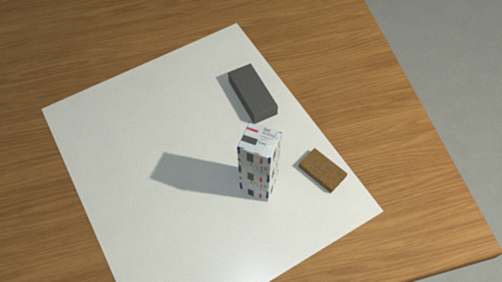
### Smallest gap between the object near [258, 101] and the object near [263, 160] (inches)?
3.2 inches

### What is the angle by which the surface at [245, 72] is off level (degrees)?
0 deg

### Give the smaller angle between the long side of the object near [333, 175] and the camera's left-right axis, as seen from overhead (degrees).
44 deg

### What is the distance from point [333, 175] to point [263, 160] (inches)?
6.3 inches

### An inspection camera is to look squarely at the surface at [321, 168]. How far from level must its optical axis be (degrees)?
90 deg

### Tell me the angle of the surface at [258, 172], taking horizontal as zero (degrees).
90 deg

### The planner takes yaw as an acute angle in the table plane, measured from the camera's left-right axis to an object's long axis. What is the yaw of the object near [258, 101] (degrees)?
63 deg

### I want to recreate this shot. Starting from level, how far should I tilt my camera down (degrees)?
61 deg

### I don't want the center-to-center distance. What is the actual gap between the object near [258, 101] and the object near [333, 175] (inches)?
3.5 inches

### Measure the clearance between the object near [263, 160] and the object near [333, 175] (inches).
1.5 inches

